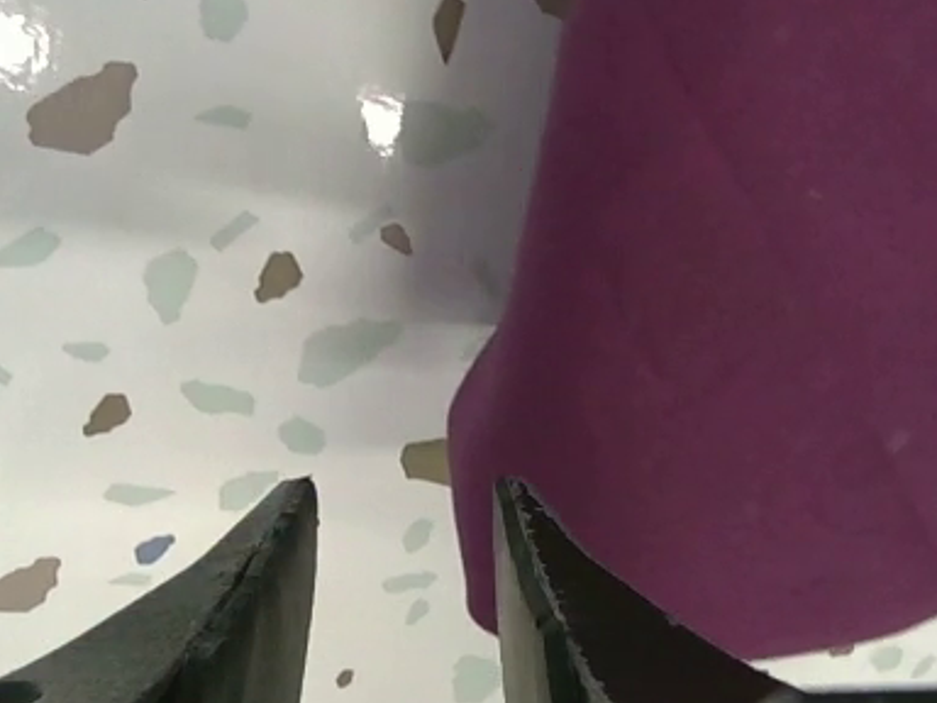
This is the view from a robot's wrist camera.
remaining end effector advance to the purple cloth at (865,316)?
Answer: Roughly 5.2 cm
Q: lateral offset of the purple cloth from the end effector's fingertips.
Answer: Right: 9.2 cm
